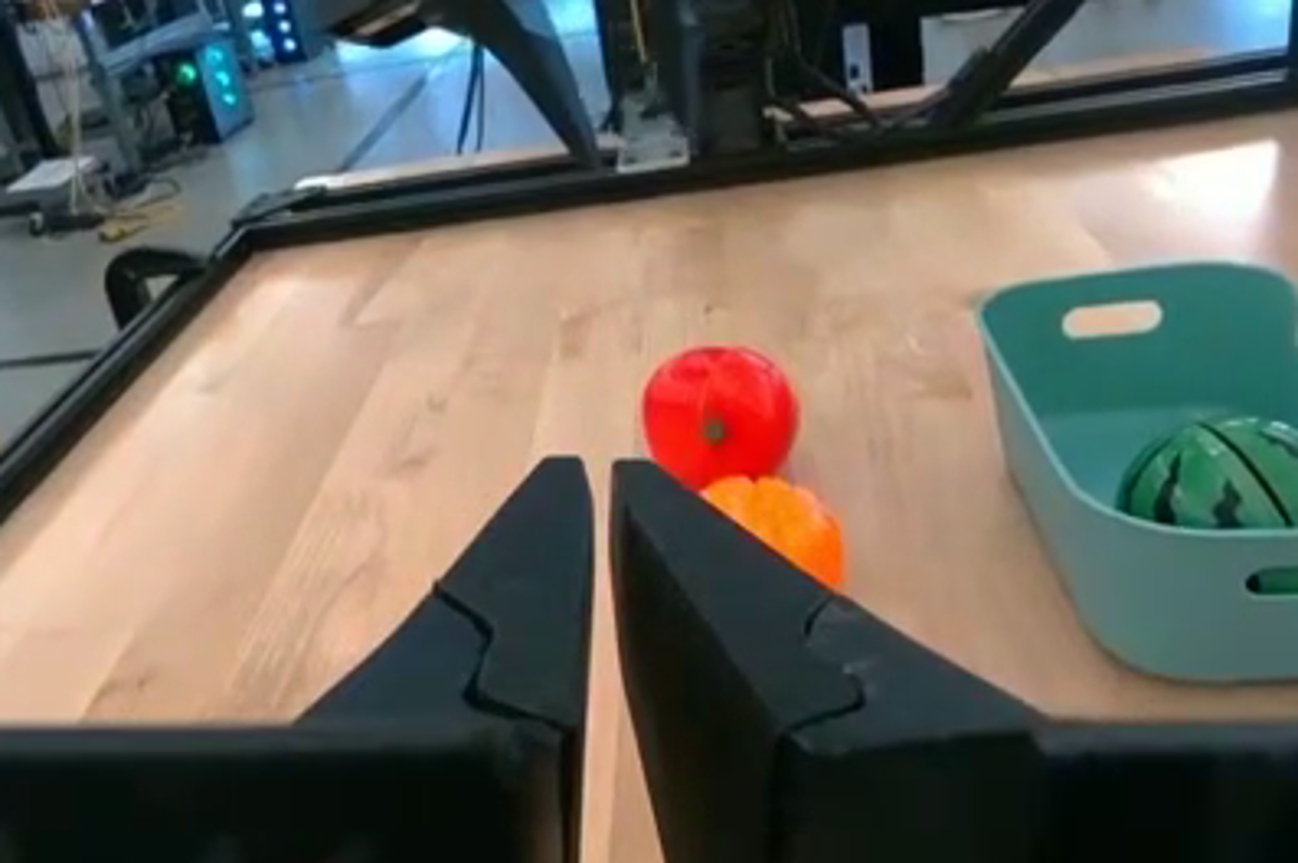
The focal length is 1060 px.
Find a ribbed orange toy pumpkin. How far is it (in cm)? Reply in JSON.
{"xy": [773, 505], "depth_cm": 34.2}
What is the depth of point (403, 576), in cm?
41.2
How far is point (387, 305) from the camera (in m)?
0.662
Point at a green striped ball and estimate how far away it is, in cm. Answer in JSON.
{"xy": [1237, 472], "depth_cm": 28.8}
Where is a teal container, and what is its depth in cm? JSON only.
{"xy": [1093, 390], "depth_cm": 39.9}
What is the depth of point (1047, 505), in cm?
32.4
